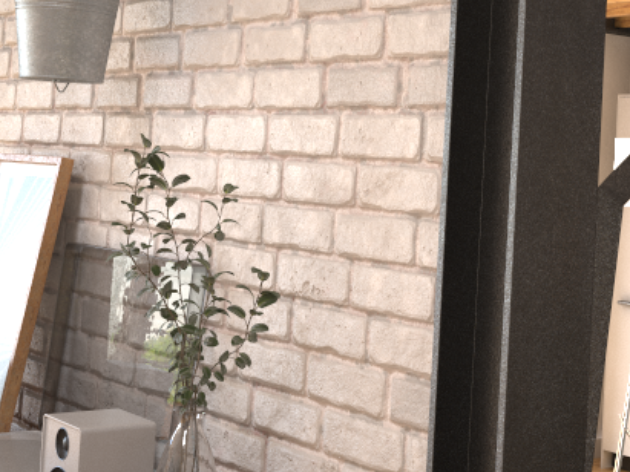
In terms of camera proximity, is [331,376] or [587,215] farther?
[331,376]

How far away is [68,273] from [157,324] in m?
0.36

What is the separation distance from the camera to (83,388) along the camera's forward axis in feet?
8.64

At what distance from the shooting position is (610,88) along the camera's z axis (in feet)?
24.4

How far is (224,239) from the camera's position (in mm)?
2280

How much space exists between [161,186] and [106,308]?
53 cm

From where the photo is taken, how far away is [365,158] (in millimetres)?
1950

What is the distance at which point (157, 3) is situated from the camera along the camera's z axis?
250cm

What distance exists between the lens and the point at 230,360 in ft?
7.39

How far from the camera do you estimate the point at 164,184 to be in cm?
213

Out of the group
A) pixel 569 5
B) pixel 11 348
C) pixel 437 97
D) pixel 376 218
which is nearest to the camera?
pixel 569 5

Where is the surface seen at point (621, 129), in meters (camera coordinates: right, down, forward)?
(1.64, -0.56, 7.14)

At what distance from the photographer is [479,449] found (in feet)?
5.48

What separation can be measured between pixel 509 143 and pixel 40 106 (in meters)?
1.54

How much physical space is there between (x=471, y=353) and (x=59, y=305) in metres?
1.24

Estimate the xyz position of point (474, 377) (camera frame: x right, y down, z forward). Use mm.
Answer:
(196, 173, 1680)

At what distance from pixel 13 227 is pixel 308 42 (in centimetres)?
103

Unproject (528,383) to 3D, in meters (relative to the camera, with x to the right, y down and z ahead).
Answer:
(0.24, 0.17, 1.56)

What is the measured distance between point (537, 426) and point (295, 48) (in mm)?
792

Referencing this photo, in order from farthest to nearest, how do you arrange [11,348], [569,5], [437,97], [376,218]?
[11,348] > [376,218] > [437,97] > [569,5]

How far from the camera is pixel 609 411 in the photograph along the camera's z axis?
7219mm

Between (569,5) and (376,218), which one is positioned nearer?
(569,5)

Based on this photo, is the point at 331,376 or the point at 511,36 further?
the point at 331,376
